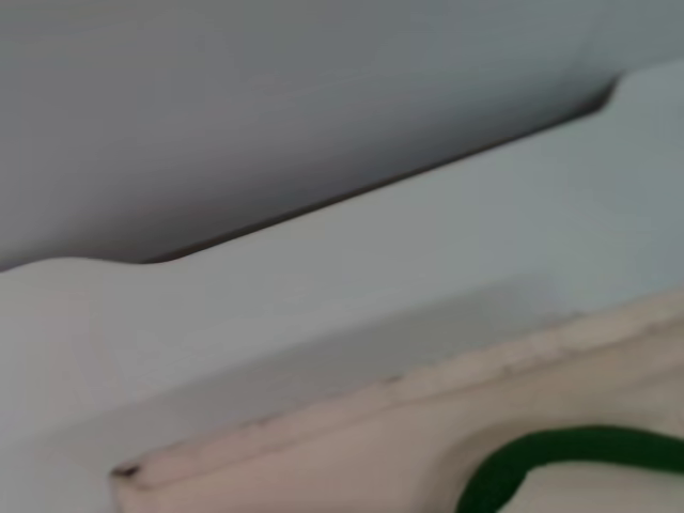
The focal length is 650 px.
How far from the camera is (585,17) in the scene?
375 mm

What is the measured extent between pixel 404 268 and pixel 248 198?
0.09 meters

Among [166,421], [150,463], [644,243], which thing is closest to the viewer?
[150,463]

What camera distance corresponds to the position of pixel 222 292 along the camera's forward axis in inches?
12.65

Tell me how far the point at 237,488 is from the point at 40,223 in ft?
0.47

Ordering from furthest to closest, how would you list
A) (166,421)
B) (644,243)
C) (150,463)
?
(644,243), (166,421), (150,463)

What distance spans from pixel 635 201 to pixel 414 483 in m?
0.25

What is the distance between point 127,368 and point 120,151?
0.318 ft

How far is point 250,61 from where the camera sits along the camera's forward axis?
10.40 inches

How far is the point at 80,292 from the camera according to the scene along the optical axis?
1.013 ft

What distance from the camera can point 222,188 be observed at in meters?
0.33

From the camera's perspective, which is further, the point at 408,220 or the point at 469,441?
the point at 408,220

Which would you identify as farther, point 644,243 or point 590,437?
point 644,243

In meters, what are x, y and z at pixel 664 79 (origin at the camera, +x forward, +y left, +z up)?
(0.474, -0.237, 0.130)

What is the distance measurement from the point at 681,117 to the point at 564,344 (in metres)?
0.28

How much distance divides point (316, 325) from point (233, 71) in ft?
0.42

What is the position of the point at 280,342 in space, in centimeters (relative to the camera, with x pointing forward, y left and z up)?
(31.3, 2.6, -4.0)

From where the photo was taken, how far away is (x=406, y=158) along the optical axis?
0.41 metres

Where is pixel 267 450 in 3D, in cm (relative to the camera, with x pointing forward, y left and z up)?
(22.5, 2.3, -6.6)

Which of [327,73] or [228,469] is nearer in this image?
[228,469]

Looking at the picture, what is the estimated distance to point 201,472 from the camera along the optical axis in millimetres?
223

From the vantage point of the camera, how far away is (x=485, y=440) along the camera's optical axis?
250 millimetres

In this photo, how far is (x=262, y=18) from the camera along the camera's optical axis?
0.25 m
